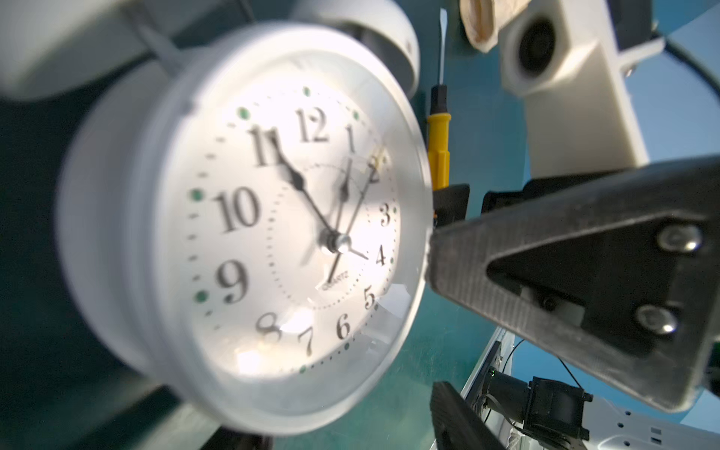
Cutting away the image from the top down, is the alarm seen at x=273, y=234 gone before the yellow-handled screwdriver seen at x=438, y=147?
No.
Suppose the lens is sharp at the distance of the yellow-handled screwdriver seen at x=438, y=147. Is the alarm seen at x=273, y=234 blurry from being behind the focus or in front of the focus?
In front of the focus.
